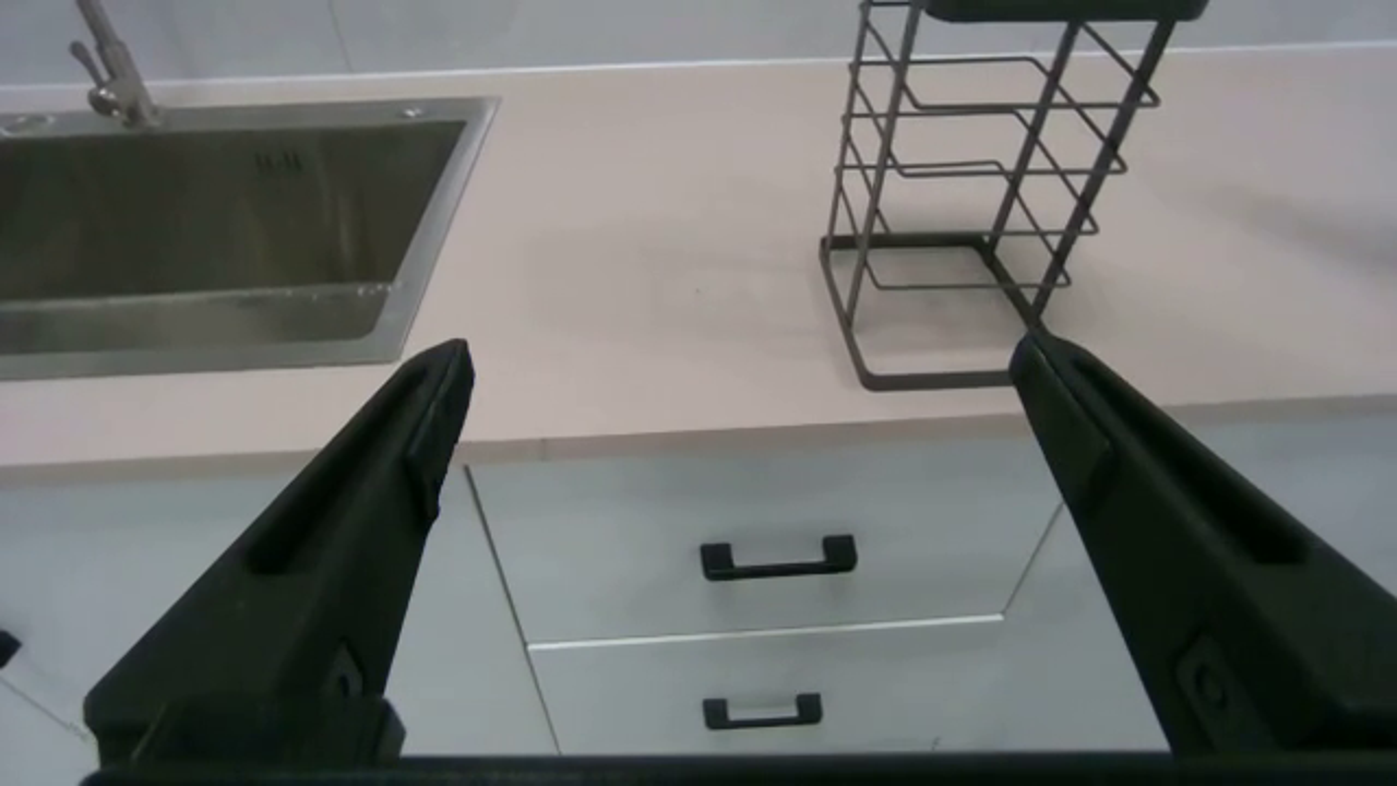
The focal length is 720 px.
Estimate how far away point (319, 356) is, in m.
0.417
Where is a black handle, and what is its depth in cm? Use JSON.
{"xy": [808, 717], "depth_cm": 60.3}
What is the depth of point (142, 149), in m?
0.664
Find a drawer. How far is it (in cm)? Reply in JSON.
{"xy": [603, 525], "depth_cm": 41.1}
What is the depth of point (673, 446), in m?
0.370
